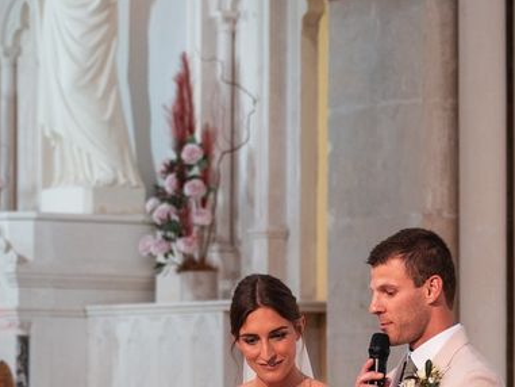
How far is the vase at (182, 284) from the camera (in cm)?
1785.2
